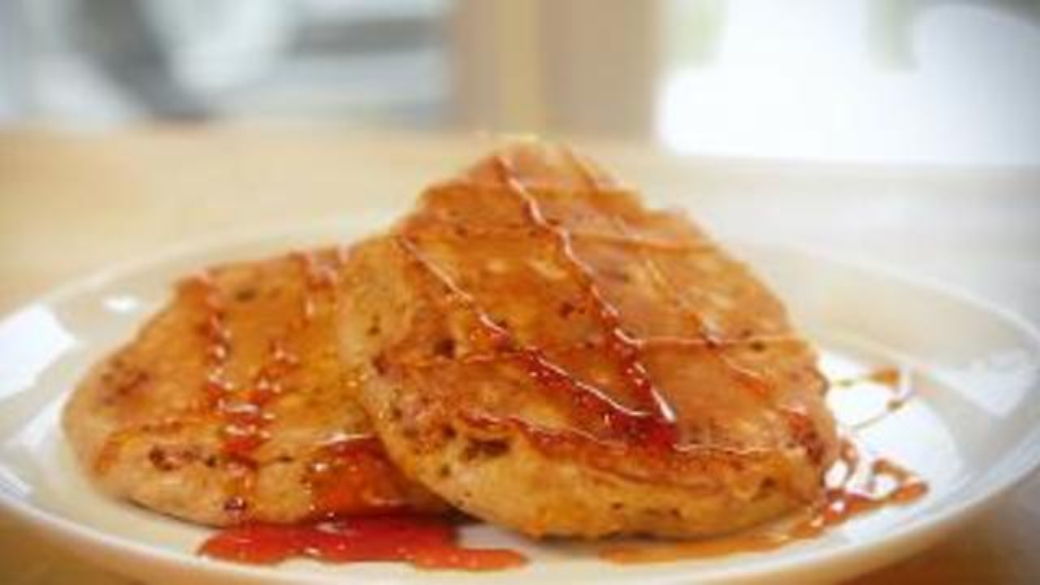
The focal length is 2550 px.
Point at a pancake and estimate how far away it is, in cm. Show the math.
Position in the image: (579, 358)
Opposite edges: (350, 260), (827, 465)
Span in pixels = √((827 - 350)² + (465 - 260)²) = 519 px
Real span ≈ 10.5 cm
Depth = focal length × real span / span in pixels = 2550 × 10.5 / 519 = 51.6 cm
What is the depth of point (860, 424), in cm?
56.1
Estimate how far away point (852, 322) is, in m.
0.61
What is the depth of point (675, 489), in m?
0.49
